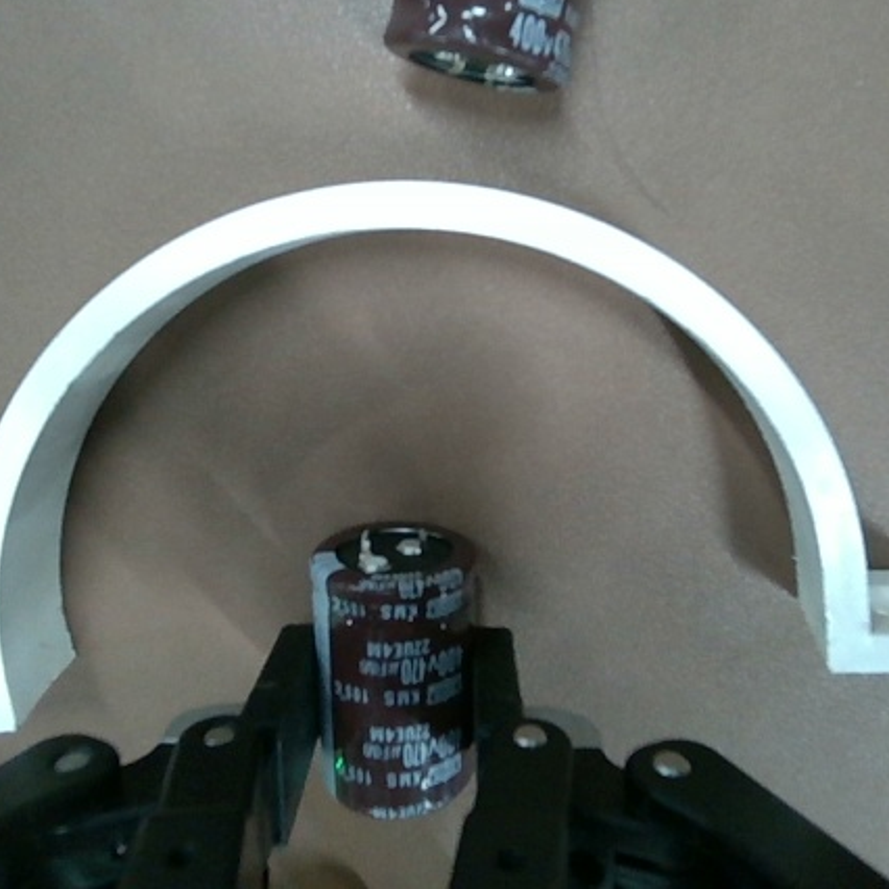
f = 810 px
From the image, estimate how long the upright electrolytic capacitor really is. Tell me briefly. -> around 5.2 cm
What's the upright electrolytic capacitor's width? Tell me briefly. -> Around 2.6 cm across.
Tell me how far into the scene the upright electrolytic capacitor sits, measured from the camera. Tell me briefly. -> Around 13.7 cm.
